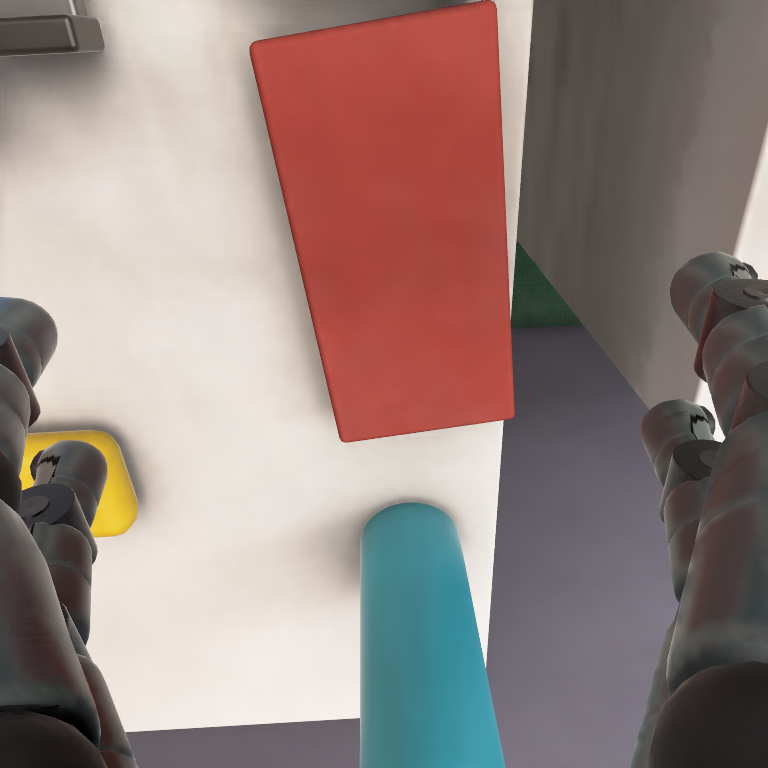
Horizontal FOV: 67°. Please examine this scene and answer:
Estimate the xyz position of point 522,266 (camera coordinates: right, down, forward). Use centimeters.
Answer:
(25.4, -21.5, 107.1)

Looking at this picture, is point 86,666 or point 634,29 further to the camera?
point 634,29

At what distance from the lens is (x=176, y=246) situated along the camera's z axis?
0.802 feet

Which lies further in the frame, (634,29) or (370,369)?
(634,29)

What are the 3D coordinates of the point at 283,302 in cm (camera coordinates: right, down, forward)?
(-4.5, -3.6, 25.9)

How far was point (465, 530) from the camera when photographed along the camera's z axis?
1.091 ft

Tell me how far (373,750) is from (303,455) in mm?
136

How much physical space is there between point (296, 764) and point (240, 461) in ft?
1.02

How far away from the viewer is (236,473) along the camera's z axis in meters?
0.31

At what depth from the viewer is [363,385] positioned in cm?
24.9

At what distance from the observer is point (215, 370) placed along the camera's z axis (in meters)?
0.28

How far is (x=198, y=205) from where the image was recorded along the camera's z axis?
0.24 meters

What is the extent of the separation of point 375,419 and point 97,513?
0.476 feet

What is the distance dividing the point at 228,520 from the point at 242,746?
274mm

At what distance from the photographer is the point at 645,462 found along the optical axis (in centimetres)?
76.8

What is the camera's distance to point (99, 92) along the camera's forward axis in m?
0.21

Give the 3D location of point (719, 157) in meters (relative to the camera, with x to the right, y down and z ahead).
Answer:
(0.126, -0.085, 0.219)

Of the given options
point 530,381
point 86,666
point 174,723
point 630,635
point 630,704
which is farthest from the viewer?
point 530,381

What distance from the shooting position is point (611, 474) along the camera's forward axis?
2.461 ft

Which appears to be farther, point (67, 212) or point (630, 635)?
point (630, 635)

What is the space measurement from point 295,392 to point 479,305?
10.1cm

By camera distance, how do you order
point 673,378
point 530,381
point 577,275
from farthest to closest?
point 530,381 > point 577,275 > point 673,378

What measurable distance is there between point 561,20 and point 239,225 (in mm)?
283
